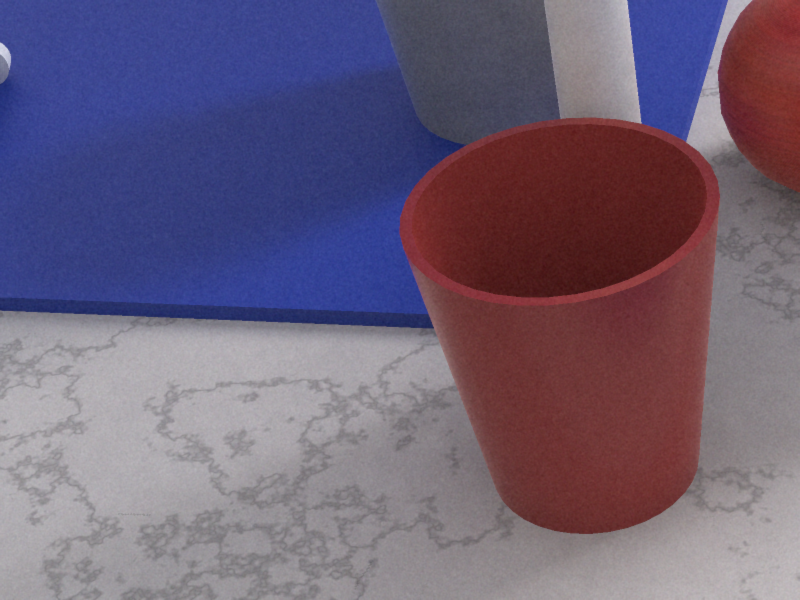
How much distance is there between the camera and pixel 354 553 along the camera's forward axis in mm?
569

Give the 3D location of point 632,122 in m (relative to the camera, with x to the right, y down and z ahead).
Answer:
(0.058, -0.044, 0.557)

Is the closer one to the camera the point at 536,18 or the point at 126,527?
the point at 126,527

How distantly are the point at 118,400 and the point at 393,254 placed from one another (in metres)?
0.092

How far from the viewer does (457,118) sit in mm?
695

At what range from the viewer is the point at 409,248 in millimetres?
530

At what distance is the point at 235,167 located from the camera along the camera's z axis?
71.3 centimetres

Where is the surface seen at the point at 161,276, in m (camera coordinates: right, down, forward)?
(-0.072, -0.007, 0.672)

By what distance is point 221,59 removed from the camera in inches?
30.30

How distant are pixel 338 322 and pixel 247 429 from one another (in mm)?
49

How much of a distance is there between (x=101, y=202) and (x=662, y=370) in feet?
0.803

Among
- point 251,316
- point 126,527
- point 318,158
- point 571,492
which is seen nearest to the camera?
point 571,492

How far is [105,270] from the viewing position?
2.228 feet

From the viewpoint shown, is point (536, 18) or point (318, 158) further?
point (318, 158)

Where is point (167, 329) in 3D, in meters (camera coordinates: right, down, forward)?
(-0.069, 0.009, 0.659)

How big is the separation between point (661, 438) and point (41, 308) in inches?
8.60

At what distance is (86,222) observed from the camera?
0.702 m

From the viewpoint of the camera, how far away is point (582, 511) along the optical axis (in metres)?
0.555

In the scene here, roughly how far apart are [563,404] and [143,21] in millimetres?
327

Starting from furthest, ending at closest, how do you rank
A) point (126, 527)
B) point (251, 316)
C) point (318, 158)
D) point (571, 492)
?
point (318, 158)
point (251, 316)
point (126, 527)
point (571, 492)

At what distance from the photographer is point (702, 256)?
1.700 feet

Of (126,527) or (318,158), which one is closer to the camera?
(126,527)

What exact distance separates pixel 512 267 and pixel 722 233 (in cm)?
10.0
